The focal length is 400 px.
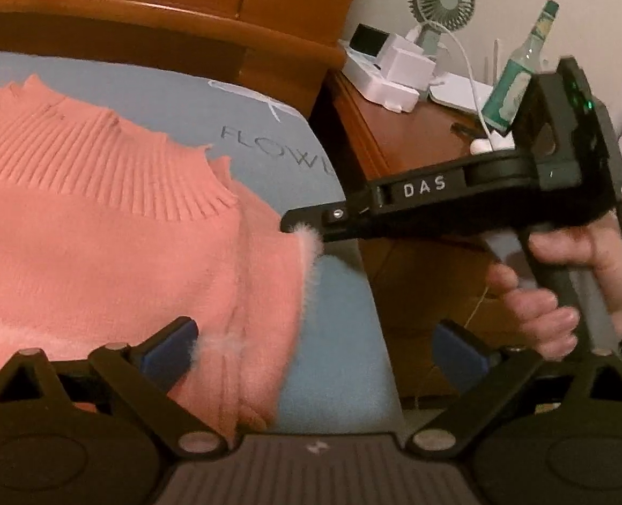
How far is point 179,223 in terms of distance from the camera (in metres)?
0.183

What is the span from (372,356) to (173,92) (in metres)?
0.301

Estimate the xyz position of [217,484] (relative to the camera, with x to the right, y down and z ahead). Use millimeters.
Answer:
(-14, 34, 50)

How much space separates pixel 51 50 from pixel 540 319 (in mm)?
515

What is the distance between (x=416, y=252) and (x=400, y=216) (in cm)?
21.9

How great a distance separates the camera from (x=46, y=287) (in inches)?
5.09

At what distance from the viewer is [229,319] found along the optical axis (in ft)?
0.498

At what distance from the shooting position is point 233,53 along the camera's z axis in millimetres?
379

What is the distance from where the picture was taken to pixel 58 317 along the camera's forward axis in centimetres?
12.3

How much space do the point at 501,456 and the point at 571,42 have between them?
903mm

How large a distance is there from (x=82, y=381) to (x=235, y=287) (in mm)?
85

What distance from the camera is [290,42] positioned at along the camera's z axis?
0.376 meters

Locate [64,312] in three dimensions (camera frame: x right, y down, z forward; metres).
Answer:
(-0.091, 0.023, 0.126)

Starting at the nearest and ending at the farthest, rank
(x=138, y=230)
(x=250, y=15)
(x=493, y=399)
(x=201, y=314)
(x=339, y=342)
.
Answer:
(x=493, y=399), (x=201, y=314), (x=138, y=230), (x=339, y=342), (x=250, y=15)

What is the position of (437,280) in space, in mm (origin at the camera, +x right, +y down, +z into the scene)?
(140, 32, 428)

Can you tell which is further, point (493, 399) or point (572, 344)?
point (572, 344)

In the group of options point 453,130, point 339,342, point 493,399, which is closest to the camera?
point 493,399

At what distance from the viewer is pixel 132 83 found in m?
0.336

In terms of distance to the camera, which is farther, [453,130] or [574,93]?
[453,130]

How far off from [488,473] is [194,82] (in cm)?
41.6

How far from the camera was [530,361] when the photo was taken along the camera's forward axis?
0.084m

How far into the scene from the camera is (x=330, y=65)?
403 millimetres

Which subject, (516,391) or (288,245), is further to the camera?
(288,245)
